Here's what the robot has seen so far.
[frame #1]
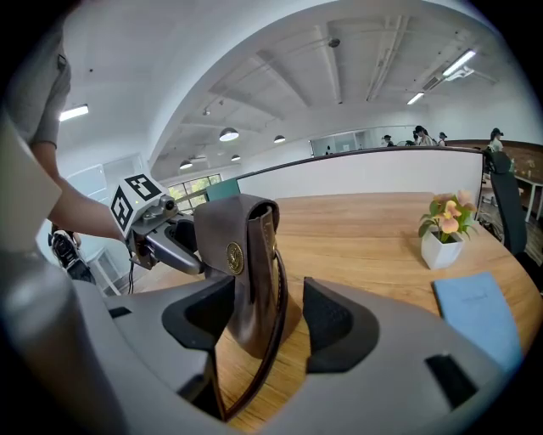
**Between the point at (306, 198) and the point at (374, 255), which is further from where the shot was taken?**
the point at (306, 198)

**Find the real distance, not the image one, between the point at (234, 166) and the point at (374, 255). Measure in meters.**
~8.17 m

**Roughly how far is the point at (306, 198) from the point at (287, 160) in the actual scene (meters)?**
~6.81 m

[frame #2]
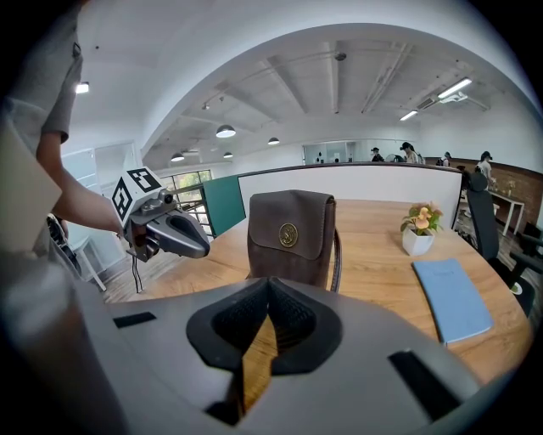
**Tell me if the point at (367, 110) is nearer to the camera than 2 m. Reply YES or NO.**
NO

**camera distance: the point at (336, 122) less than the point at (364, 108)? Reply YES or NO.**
NO

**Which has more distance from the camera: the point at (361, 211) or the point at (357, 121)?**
the point at (357, 121)

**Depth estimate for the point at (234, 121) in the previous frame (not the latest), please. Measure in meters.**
~4.52 m

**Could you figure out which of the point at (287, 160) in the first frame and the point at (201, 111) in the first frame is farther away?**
the point at (287, 160) in the first frame

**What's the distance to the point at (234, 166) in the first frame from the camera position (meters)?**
~7.40 m

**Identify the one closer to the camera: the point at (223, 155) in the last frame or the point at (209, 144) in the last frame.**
the point at (209, 144) in the last frame

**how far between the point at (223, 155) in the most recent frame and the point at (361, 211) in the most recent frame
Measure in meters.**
~7.68 m

